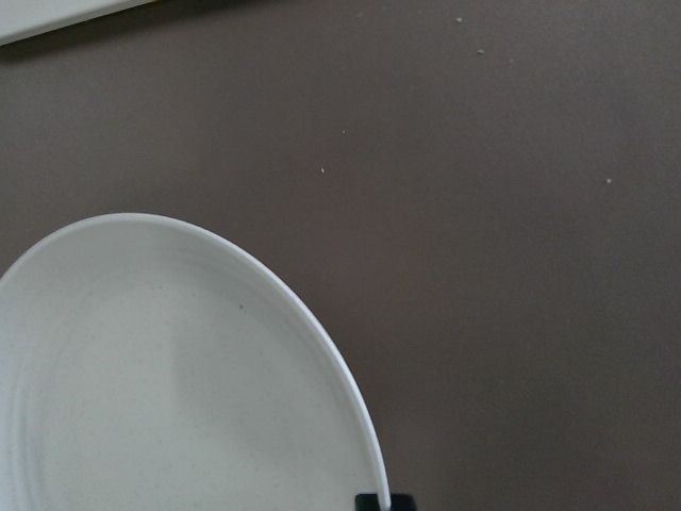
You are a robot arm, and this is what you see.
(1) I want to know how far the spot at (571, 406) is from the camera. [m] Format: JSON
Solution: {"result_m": 0.192}
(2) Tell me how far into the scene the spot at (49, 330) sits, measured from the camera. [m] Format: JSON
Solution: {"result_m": 0.216}
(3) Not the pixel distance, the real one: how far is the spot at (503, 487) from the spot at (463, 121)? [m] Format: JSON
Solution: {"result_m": 0.152}
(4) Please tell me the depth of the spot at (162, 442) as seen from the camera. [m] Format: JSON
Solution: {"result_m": 0.210}
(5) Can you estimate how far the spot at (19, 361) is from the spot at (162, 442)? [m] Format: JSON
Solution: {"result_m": 0.075}
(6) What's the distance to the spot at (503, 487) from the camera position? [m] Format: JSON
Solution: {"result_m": 0.196}
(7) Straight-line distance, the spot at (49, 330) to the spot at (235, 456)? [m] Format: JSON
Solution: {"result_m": 0.100}
